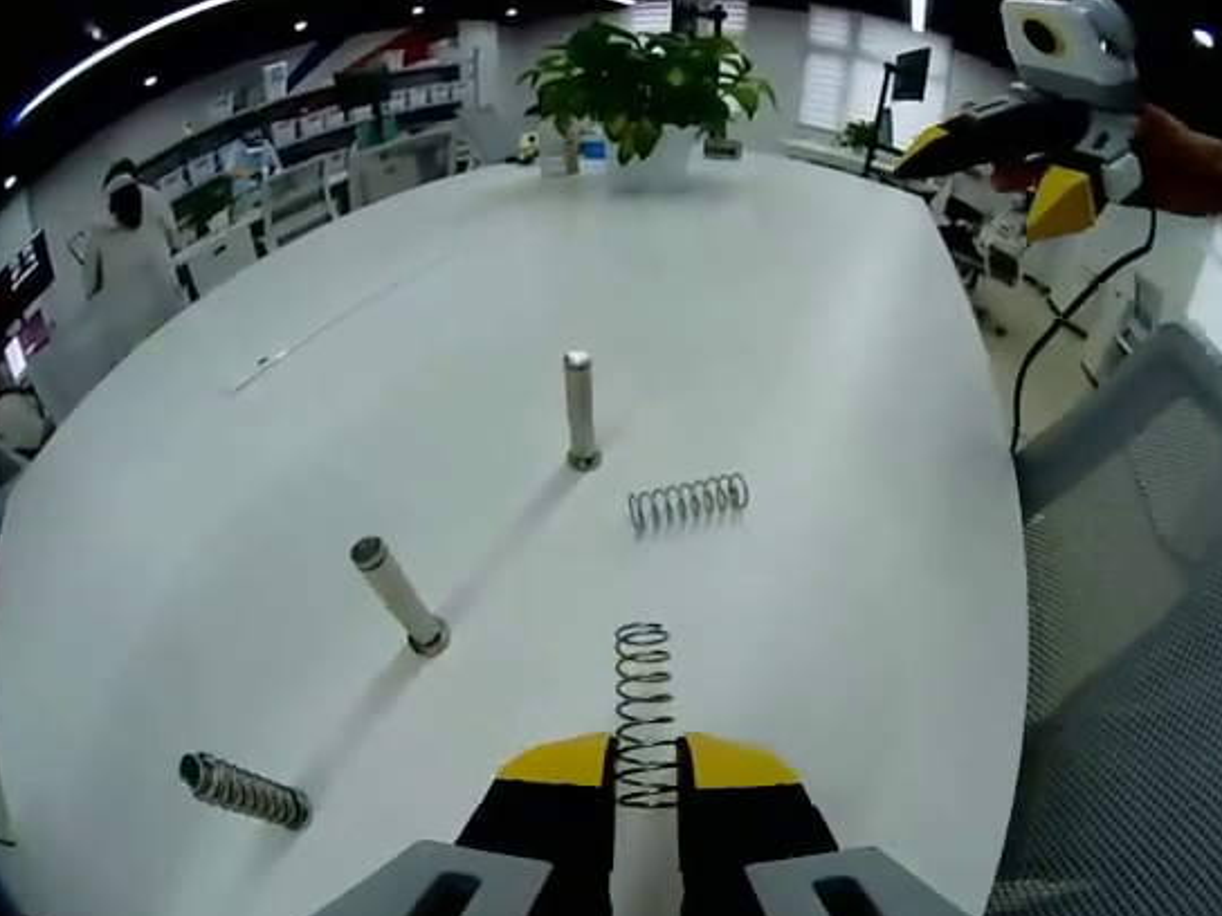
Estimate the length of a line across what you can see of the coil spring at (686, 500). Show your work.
Real size ≈ 5.7 cm
Edge pixels: (629, 512), (748, 488)
Apparent size = sqrt((748 - 629)^2 + (512 - 488)^2) = 121 px
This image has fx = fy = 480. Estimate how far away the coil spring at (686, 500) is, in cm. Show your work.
Distance = focal length * real size / apparent size = 480 * 5.7 / 121 = 22.6 cm
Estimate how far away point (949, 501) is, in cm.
22.7
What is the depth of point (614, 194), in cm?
64.1
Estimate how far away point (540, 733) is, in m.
0.15
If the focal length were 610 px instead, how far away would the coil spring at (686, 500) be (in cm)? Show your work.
Distance = focal length * real size / apparent size = 610 * 5.7 / 121 = 28.7 cm
